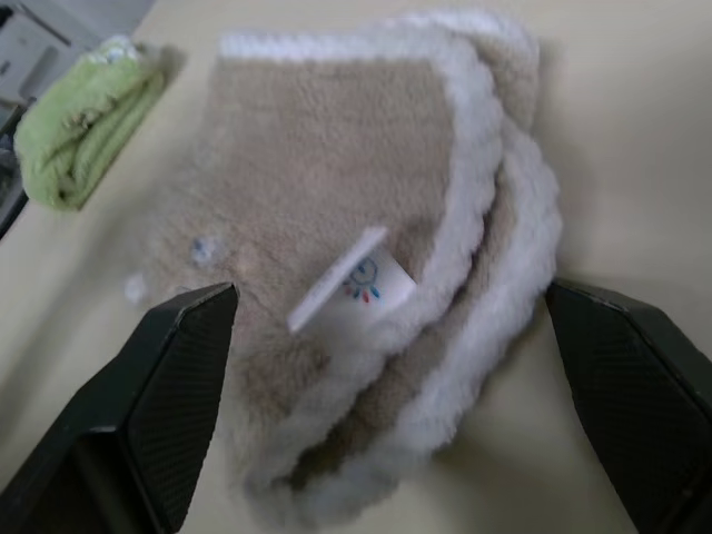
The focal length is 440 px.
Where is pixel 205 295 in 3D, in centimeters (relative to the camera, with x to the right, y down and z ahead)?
(-2.9, 0.6, 8.8)

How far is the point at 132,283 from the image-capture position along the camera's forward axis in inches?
7.21

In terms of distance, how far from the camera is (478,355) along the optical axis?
0.09 metres

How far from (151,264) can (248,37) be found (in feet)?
0.30

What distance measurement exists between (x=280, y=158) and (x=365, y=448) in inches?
3.64

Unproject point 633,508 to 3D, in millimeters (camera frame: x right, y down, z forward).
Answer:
(45, 39, 69)

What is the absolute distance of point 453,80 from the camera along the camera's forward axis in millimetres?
106

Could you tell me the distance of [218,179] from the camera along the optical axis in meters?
0.16

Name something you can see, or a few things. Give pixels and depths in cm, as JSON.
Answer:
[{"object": "white tag", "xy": [350, 279], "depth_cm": 10.3}]

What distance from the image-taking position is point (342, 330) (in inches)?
3.96

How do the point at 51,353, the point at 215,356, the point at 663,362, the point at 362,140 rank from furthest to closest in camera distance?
1. the point at 51,353
2. the point at 362,140
3. the point at 215,356
4. the point at 663,362

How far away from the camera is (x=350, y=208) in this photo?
0.11m

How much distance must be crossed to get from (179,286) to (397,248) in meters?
0.09

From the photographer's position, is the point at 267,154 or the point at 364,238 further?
the point at 267,154

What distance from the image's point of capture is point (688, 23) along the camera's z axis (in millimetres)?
98

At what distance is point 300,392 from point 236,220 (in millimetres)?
68

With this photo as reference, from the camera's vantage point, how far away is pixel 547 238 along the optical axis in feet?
0.29

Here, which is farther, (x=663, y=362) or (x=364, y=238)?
(x=364, y=238)
